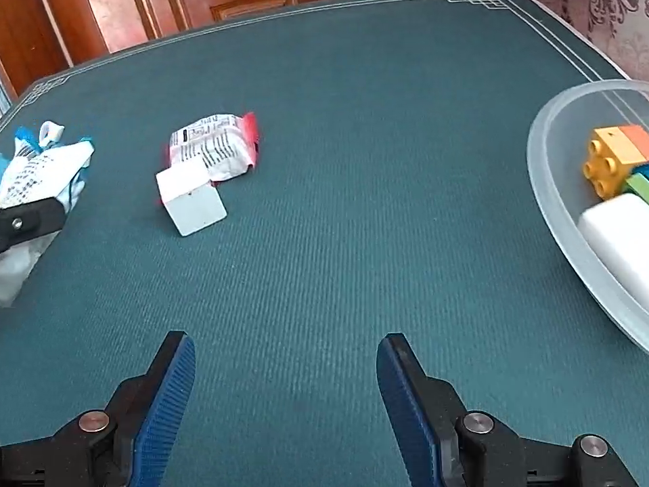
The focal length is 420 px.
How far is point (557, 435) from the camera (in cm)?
11.9
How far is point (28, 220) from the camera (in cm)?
17.3
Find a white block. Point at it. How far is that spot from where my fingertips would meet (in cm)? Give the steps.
Where the fingertips would meet: at (287, 346), depth ≈ 12.9 cm
White block: at (193, 204), depth ≈ 22.9 cm
Forward = object depth − fingertip depth = 22.9 − 12.9 = 10.0 cm
Right of the fingertips ≈ -5.2 cm
Down from the fingertips ≈ -5.1 cm
Total distance = √(forward² + right² + down²) = √(10.0² + (-5.2)² + (-5.1)²) = 12.4 cm
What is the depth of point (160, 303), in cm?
21.0
